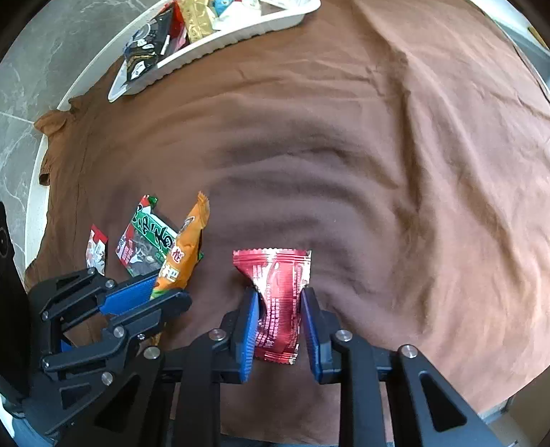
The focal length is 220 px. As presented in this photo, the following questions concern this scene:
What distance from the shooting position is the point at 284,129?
14.3cm

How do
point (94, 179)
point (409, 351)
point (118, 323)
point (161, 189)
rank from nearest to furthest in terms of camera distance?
1. point (409, 351)
2. point (118, 323)
3. point (161, 189)
4. point (94, 179)

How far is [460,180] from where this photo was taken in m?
0.101

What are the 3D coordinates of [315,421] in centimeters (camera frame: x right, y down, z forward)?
(2.9, 14.1, 10.8)

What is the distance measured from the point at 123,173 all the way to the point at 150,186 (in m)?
0.057

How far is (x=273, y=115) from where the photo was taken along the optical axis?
14.7cm

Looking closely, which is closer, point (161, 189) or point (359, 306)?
point (359, 306)

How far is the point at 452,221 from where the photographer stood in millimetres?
101

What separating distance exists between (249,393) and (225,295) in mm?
80

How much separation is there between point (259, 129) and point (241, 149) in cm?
1.9

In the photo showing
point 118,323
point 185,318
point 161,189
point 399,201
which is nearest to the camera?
point 118,323

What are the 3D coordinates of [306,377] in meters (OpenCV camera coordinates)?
(0.021, 0.100, 0.116)

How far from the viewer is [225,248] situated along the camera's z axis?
147 mm

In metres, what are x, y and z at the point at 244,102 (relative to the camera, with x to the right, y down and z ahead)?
(-0.024, -0.097, 0.156)

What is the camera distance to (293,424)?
11.2 cm

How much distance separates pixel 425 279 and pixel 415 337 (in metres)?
0.036

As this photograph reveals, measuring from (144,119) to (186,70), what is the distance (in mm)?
72

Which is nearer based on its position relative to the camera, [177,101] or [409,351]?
[409,351]

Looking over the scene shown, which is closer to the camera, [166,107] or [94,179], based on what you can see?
[166,107]

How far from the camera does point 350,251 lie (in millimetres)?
122

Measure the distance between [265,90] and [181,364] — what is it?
0.183 m

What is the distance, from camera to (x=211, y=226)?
0.500ft

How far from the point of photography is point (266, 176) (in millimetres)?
144
